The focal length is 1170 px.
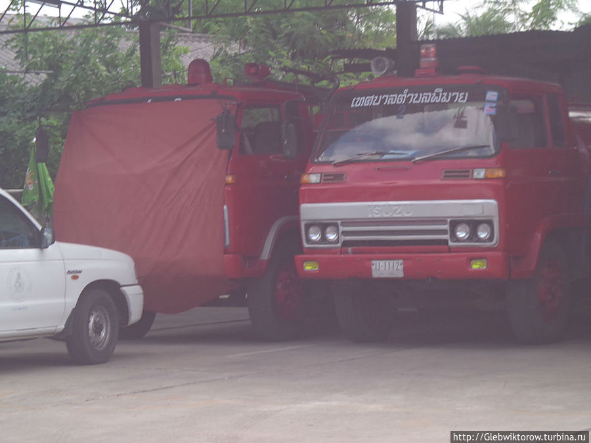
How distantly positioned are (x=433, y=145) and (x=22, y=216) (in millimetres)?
4072

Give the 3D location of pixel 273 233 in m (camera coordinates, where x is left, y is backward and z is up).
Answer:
(0.25, -13.16, -0.14)

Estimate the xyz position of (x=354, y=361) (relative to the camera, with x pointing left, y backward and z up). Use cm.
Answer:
(-56, -1115, -133)

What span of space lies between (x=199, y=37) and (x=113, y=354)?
35.6m

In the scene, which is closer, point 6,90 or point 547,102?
point 547,102

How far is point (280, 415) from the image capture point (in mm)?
8117

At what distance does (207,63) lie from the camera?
14.0m

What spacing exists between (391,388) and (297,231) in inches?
186

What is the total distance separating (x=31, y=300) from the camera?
34.7ft

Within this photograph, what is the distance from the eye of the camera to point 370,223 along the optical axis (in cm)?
1188

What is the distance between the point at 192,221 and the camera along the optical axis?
1295cm

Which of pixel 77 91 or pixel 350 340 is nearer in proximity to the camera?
pixel 350 340

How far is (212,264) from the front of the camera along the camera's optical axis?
1279 centimetres

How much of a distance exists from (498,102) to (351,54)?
963 centimetres

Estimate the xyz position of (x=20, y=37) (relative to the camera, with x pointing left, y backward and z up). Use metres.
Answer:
(7.44, -31.70, 4.98)

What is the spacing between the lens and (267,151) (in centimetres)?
1334

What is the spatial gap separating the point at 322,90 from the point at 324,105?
33cm

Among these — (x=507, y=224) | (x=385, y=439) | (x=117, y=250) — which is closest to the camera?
(x=385, y=439)

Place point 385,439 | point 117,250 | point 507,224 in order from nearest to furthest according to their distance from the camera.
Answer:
1. point 385,439
2. point 507,224
3. point 117,250

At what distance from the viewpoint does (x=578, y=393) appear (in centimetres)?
870

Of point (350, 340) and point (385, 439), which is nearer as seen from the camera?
point (385, 439)

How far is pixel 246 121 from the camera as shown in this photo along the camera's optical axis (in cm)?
1314

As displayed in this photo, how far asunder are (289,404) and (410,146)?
4105 mm
